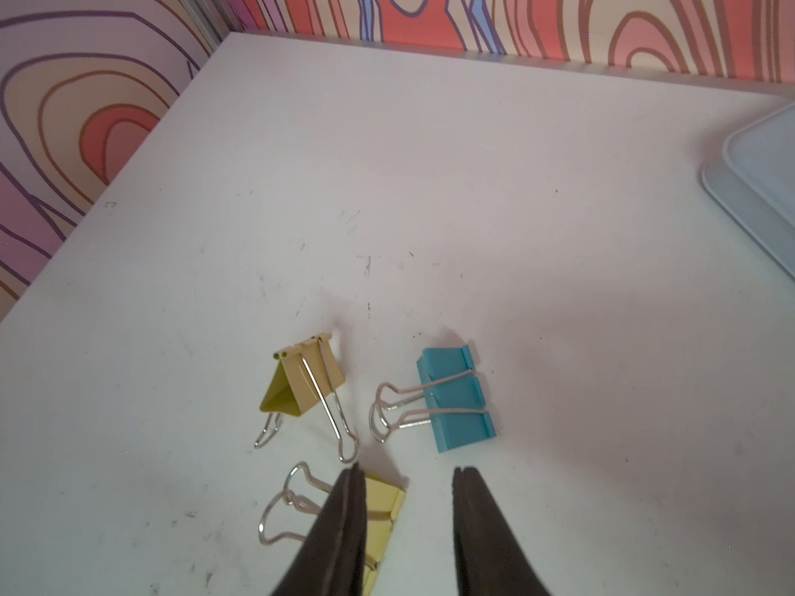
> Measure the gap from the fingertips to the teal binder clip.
Something like 9.4 centimetres.
